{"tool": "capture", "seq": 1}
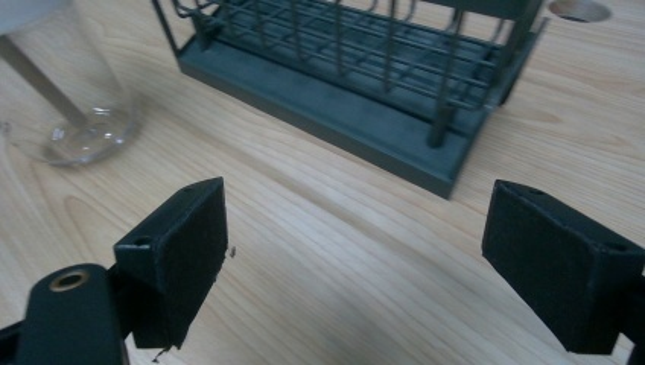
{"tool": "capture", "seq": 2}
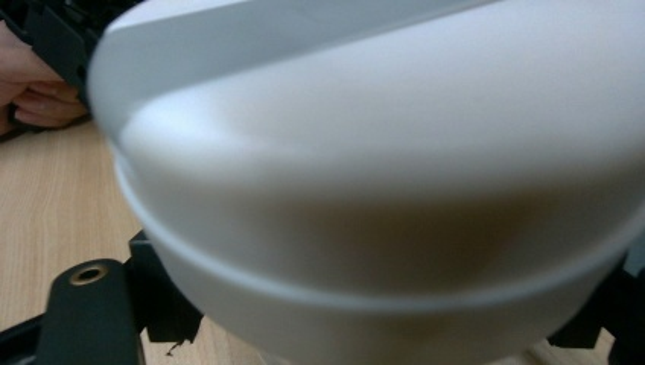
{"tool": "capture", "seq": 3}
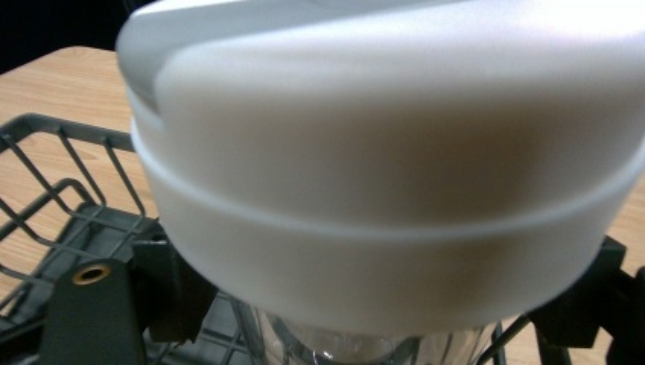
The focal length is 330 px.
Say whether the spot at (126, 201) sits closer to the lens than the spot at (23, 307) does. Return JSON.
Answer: {"estimate": false}
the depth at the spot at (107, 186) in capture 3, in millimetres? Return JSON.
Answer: {"estimate_mm": 269}
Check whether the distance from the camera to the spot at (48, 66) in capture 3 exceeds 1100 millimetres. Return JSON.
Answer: {"estimate": false}
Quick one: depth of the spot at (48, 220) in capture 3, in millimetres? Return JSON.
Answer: {"estimate_mm": 243}
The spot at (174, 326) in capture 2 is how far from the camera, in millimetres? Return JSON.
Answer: {"estimate_mm": 76}
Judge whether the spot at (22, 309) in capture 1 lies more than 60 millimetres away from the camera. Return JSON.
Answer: {"estimate": true}
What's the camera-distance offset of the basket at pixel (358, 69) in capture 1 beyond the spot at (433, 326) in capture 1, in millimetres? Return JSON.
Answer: {"estimate_mm": 69}
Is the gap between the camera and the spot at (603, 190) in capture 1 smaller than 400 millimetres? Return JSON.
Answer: {"estimate": true}
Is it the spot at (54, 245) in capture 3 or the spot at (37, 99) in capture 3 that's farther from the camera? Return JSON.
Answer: {"estimate": "spot at (37, 99) in capture 3"}
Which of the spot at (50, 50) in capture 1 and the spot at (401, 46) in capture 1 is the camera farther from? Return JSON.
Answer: {"estimate": "spot at (401, 46) in capture 1"}
